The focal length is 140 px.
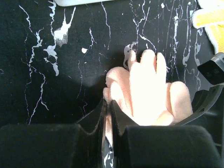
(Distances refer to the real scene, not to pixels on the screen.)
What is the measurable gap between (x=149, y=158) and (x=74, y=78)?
115mm

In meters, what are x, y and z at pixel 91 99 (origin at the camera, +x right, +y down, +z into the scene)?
(-0.021, 0.016, 0.147)

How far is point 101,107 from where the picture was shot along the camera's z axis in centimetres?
11.3

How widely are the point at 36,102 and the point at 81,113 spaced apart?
0.144ft

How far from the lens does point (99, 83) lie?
0.494 feet

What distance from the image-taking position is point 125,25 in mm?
161

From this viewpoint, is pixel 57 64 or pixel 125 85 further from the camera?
pixel 125 85

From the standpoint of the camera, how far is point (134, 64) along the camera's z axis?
159mm

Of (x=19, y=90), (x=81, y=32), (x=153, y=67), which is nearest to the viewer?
(x=19, y=90)

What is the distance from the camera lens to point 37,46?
11.2 cm

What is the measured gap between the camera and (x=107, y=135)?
0.509ft

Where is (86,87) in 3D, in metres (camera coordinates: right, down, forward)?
(-0.026, 0.003, 0.142)

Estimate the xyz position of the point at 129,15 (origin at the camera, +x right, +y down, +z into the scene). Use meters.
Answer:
(0.021, -0.081, 0.163)

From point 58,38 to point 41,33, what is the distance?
14 millimetres

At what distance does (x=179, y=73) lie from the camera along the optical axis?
0.238m

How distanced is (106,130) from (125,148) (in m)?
0.117

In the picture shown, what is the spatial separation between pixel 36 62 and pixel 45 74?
12 millimetres

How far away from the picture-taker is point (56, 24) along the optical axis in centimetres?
11.9

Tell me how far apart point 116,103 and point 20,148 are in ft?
0.330

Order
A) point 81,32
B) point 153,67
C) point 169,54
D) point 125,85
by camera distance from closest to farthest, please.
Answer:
point 81,32 → point 125,85 → point 153,67 → point 169,54

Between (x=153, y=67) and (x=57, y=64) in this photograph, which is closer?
(x=57, y=64)

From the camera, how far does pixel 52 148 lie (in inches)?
1.18

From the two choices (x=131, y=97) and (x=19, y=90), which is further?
(x=131, y=97)
